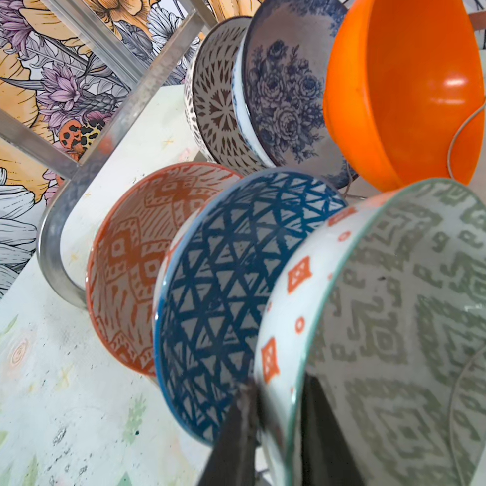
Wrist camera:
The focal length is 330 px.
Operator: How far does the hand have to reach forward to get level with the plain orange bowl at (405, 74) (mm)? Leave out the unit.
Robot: 149
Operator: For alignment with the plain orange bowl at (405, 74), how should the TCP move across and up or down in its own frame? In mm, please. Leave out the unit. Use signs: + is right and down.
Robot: (+79, -63)
